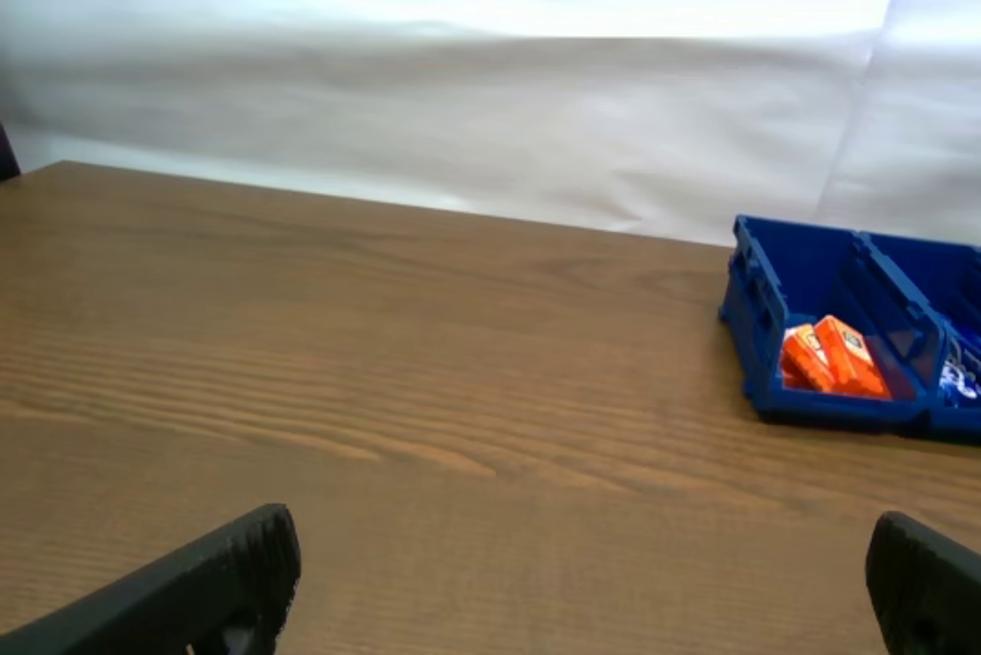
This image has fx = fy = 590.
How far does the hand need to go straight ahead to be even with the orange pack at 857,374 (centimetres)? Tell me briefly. 26 cm forward.
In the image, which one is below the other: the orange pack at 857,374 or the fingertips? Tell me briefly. In the image, the fingertips are below the orange pack at 857,374.
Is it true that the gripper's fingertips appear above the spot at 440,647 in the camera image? Yes.
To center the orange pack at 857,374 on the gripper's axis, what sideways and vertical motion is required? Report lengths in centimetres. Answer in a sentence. Move the gripper 17 cm to the right and 12 cm down.
